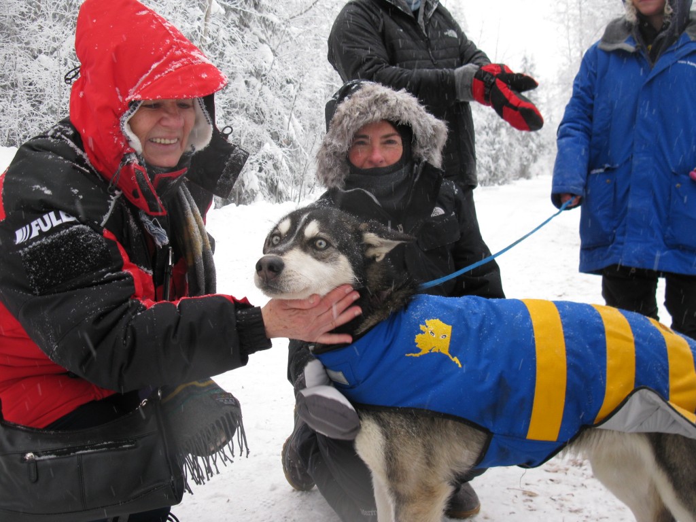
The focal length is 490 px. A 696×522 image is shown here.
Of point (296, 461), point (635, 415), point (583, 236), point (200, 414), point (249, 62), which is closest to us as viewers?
point (635, 415)

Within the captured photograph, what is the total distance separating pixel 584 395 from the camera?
2.00 meters

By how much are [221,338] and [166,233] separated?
0.86m

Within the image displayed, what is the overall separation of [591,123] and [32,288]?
3.42 m

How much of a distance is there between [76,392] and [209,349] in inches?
29.4

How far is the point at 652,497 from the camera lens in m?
2.39

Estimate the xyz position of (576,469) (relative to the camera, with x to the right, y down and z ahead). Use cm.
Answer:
(145, 132, 310)

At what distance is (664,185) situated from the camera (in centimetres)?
309

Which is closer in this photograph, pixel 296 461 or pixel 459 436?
pixel 459 436

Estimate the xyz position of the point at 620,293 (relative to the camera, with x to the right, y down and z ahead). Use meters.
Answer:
(1.84, 0.22, 3.30)

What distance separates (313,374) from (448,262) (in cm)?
126

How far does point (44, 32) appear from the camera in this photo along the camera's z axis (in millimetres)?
12383

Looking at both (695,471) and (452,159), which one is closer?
(695,471)

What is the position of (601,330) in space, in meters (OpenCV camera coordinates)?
(1.06, 0.29, 2.06)

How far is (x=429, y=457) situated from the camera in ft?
7.09

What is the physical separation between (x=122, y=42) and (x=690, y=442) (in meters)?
2.87

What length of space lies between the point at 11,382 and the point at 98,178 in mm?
930

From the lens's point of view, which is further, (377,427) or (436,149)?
(436,149)

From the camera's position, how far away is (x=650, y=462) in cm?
213

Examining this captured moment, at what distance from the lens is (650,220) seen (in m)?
3.08

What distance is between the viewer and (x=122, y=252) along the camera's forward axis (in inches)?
79.7

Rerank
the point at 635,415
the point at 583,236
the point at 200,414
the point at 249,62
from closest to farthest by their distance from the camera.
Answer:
the point at 635,415 → the point at 200,414 → the point at 583,236 → the point at 249,62

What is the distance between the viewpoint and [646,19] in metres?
3.16
